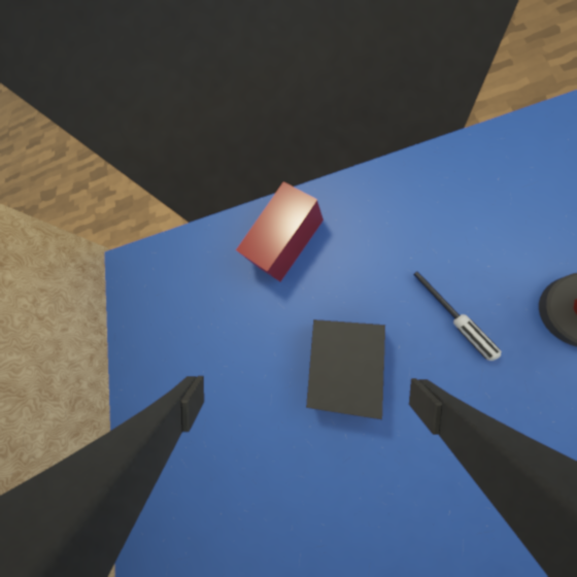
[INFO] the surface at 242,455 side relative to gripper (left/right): left
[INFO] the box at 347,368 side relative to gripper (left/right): right
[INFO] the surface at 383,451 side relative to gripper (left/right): right
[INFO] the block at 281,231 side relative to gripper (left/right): left
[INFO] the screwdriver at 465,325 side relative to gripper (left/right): right
